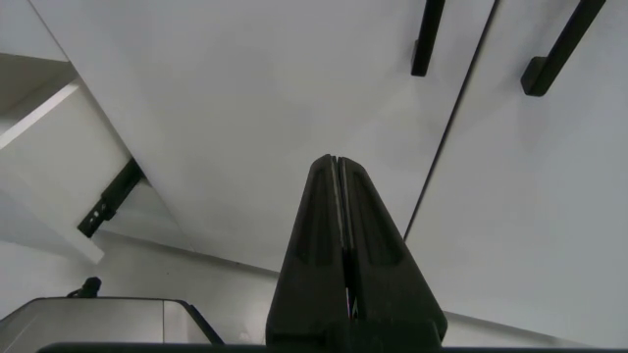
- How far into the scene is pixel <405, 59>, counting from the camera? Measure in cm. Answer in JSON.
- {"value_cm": 24.6}
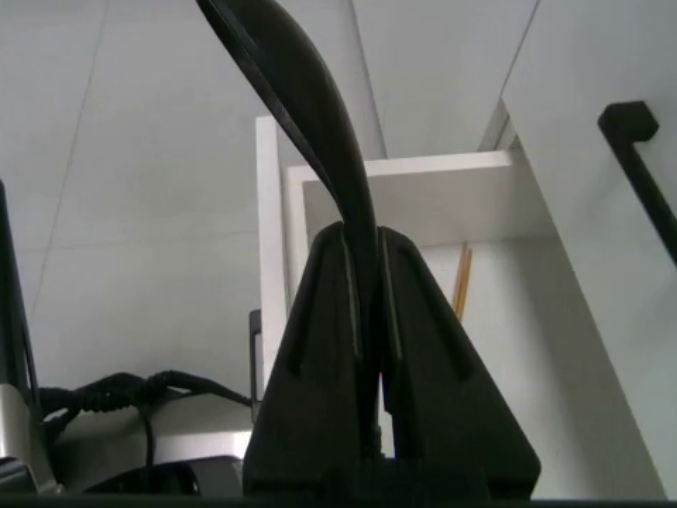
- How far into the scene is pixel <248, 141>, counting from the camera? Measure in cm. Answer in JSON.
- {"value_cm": 111.9}
